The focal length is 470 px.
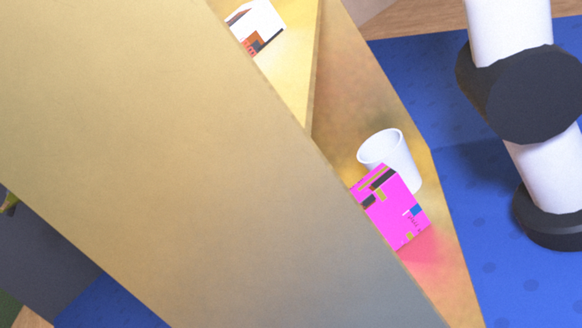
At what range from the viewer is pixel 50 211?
289 millimetres

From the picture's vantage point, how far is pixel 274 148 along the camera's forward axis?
0.25 meters

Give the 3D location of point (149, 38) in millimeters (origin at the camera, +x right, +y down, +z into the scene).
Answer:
(-67, -59, 222)

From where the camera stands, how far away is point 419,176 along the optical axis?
2.175ft

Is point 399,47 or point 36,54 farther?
point 399,47

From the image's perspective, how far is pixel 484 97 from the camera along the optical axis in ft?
1.25

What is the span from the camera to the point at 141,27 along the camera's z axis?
21.9 centimetres

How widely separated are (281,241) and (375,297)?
77mm

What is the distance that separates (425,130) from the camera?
76.9 centimetres

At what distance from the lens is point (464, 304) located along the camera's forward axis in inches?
18.85

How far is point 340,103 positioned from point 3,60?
50.0 centimetres

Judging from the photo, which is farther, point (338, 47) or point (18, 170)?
point (338, 47)

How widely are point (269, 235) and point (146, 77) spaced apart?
0.385 ft

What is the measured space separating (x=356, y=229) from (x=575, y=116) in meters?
0.23

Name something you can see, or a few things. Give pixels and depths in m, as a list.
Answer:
- cup (392,159): 0.618 m
- box (390,205): 0.566 m

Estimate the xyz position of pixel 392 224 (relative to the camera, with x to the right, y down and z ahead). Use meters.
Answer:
(0.124, 0.074, 0.575)

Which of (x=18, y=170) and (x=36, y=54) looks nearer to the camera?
(x=36, y=54)

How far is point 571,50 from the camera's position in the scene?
0.70m
